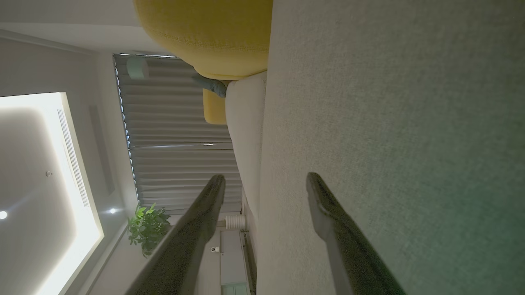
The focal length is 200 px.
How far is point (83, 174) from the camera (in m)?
2.857
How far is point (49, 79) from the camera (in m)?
2.298
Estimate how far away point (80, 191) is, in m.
2.886
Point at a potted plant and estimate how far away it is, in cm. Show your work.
Position in the image: (147, 225)
Opposite edges: (133, 244), (159, 209)
Size in pixels = √((159 − 133)² + (244 − 209)²) = 44 px
Actual size ≈ 70.1 cm
Distance from the camera = focal length × actual size ÷ size in pixels = 200 × 70.1 ÷ 44 = 318.6 cm
